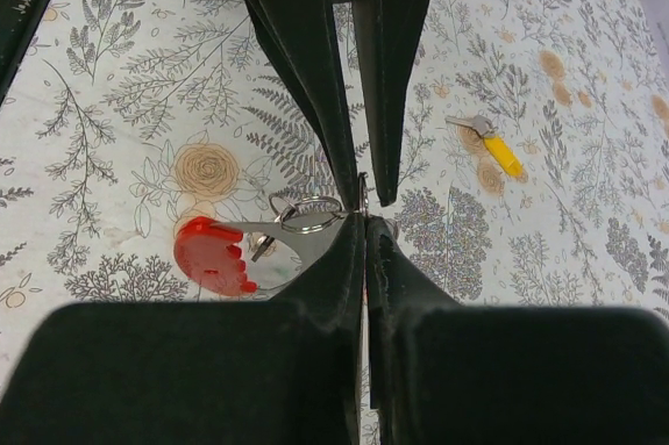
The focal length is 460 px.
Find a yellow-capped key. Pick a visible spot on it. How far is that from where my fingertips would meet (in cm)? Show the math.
Where the fingertips would meet: at (366, 228), depth ≈ 14.9 cm
Yellow-capped key: at (478, 124), depth ≈ 41.8 cm
Ahead = object depth - fingertip depth = 41.8 - 14.9 = 26.9 cm
Right of the fingertips ≈ 10.2 cm
Down from the fingertips ≈ -6.1 cm
Total distance = √(ahead² + right² + down²) = √(26.9² + 10.2² + (-6.1)²) = 29.4 cm
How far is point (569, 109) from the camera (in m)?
0.500
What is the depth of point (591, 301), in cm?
39.8
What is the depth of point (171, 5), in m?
0.323
